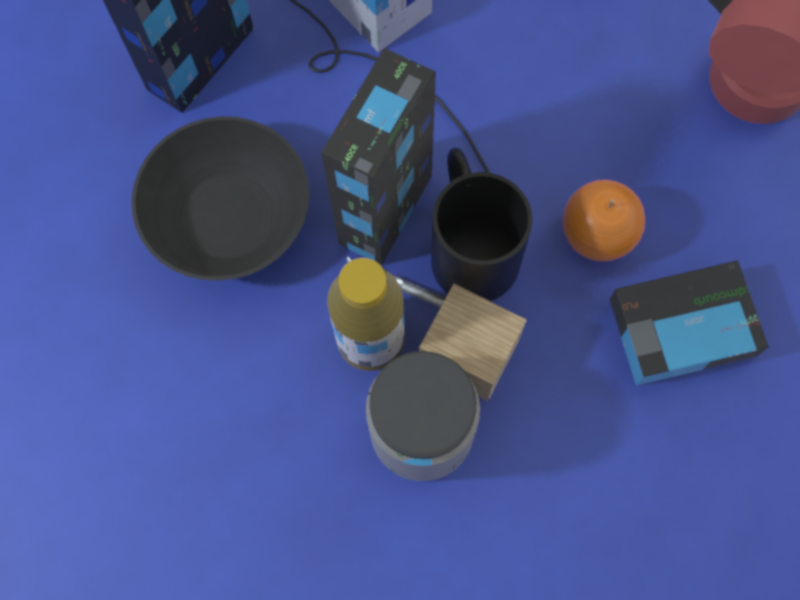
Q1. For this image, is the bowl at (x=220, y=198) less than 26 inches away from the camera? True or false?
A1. False

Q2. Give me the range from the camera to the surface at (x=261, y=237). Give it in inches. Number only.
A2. 32.6

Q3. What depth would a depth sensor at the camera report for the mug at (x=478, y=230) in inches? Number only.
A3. 32.6

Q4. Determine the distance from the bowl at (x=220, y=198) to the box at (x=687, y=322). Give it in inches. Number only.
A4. 14.5

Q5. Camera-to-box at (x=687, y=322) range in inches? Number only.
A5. 30.7

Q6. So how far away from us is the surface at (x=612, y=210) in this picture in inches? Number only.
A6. 30.6

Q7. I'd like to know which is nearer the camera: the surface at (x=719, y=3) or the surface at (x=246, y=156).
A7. surface at (x=719, y=3)

